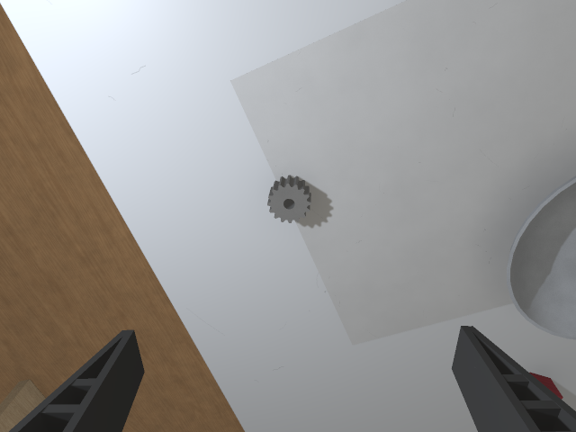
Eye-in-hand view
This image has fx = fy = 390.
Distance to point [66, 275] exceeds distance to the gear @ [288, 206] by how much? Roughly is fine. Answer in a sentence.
The gap is 106 cm.
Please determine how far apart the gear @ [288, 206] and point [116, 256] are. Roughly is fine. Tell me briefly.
118 cm
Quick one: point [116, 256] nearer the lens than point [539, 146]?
no
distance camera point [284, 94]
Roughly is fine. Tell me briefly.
Roughly 32 cm.
